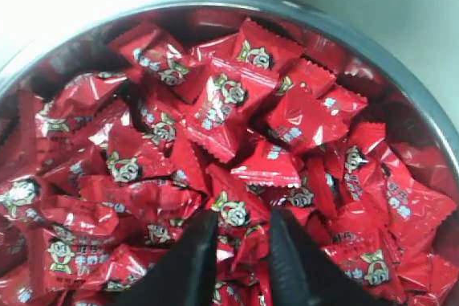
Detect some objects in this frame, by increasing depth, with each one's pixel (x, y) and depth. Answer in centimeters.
red wrapped candy: [237, 209]; 15.7 cm
red wrapped candy: [299, 120]; 16.2 cm
red wrapped candy: [131, 157]; 16.3 cm
red wrapped candy: [270, 164]; 16.3 cm
red wrapped candy: [232, 92]; 16.3 cm
red wrapped candy: [148, 47]; 16.6 cm
red wrapped candy: [254, 45]; 16.9 cm
red wrapped candy: [416, 210]; 17.1 cm
red wrapped candy: [55, 263]; 17.2 cm
red wrapped candy: [222, 46]; 17.4 cm
red wrapped candy: [89, 161]; 17.6 cm
red wrapped candy: [344, 103]; 17.8 cm
red wrapped candy: [306, 75]; 17.8 cm

